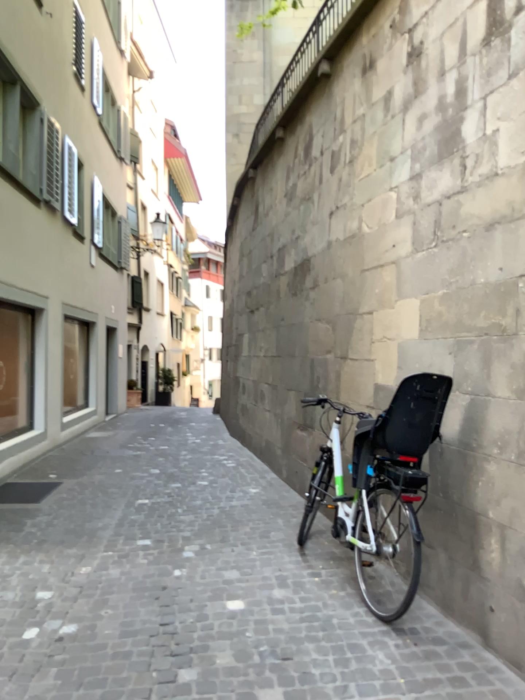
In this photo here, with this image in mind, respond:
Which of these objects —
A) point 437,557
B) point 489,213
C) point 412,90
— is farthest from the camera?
point 412,90

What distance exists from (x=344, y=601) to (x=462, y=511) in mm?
866

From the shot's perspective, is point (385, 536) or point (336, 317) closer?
point (385, 536)

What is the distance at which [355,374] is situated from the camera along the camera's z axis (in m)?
4.40

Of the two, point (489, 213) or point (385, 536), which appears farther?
point (385, 536)

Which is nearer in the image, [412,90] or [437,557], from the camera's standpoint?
[437,557]

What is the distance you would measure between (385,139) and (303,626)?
3.20m

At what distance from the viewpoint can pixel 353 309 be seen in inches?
178

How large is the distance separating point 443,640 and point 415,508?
2.19 feet

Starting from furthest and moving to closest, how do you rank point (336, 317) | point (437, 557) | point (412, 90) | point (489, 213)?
point (336, 317)
point (412, 90)
point (437, 557)
point (489, 213)

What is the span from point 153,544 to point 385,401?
2.02 m

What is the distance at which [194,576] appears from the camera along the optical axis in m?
3.66

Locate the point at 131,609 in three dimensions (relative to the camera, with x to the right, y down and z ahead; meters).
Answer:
(-0.75, 1.48, 3.25)

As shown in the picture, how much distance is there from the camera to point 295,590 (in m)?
3.42

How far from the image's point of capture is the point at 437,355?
330cm

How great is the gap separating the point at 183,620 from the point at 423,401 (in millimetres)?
1745

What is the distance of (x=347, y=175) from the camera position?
15.6 feet

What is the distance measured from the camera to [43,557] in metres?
4.03

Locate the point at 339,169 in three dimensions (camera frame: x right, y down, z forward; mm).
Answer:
(654, -1545, 4977)

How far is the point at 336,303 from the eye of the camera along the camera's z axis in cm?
486

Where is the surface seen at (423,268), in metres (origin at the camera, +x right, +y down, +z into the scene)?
(0.97, -0.49, 3.49)

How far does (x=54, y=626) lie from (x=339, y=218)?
11.9 feet

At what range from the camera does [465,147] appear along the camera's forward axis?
123 inches
